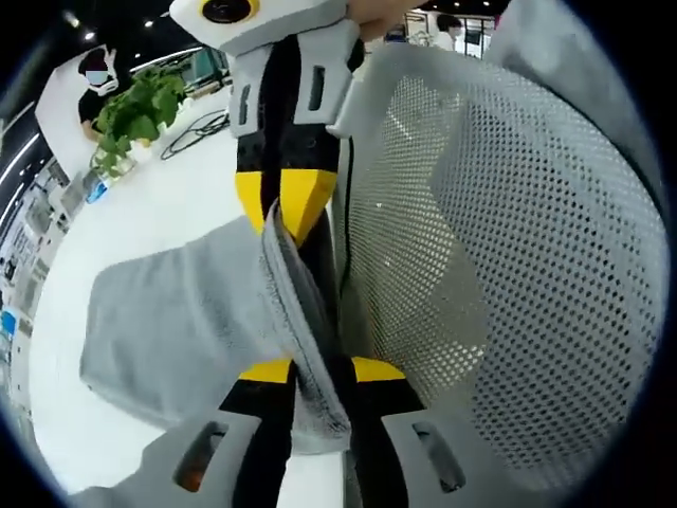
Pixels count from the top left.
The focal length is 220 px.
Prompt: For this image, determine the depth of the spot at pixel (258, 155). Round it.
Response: 11 cm.

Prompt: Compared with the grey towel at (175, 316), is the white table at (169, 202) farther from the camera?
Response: Yes.

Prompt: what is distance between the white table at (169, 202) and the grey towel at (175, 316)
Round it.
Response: 22 cm.

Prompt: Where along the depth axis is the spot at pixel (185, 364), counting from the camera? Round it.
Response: 15 cm.

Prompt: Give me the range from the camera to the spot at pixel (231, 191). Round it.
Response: 27 cm.

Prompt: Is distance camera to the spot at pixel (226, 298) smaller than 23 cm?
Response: Yes.

